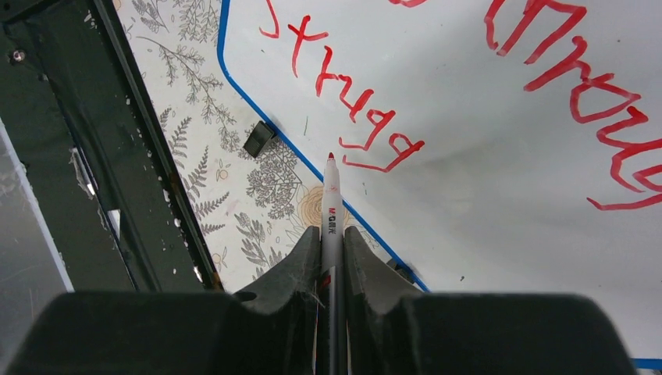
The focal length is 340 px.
Question: Checking: how far is the spot at (599, 162) from the spot at (182, 94)?
[A] 0.18 meters
[B] 0.29 meters
Answer: [B] 0.29 meters

Question: What's the depth of the spot at (517, 263) in this frame?
[A] 0.41 meters
[B] 0.18 meters
[C] 0.27 meters
[D] 0.62 meters
Answer: [B] 0.18 meters

Question: How far back from the lens is the spot at (364, 208)?
[A] 0.24 meters
[B] 0.51 meters
Answer: [A] 0.24 meters

Question: Given the spot at (80, 221) and the spot at (599, 162), return the one closer to the camera.
[A] the spot at (599, 162)
[B] the spot at (80, 221)
Answer: [A] the spot at (599, 162)

Question: Which is at less depth: the spot at (182, 94) or the spot at (553, 257)?
[A] the spot at (182, 94)
[B] the spot at (553, 257)
Answer: [B] the spot at (553, 257)

Question: Depth to the spot at (8, 229), please.
[A] 0.48 meters
[B] 0.31 meters
Answer: [B] 0.31 meters

